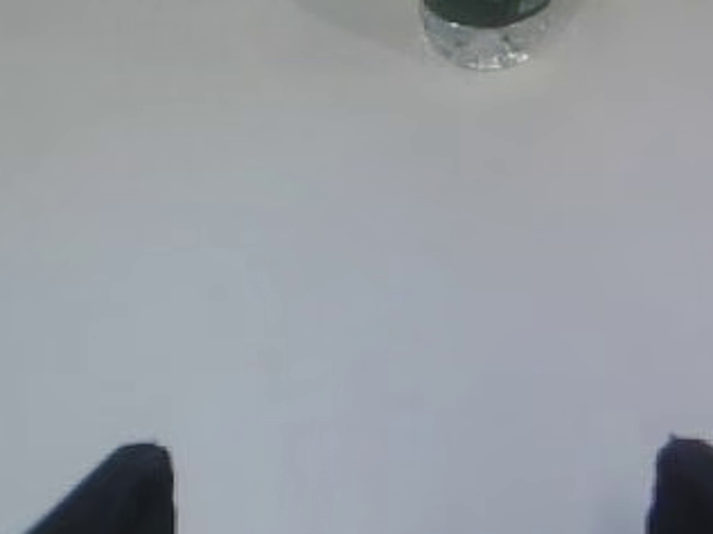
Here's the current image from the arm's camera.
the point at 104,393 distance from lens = 40.9 centimetres.
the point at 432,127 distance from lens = 47.2 centimetres.
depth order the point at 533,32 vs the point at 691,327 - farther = The point at 533,32.
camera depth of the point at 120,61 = 51.3 centimetres.
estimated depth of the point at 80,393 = 41.0 centimetres.
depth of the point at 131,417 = 40.2 centimetres.
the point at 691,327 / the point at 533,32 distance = 15.7 centimetres.
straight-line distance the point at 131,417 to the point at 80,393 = 2.3 centimetres.
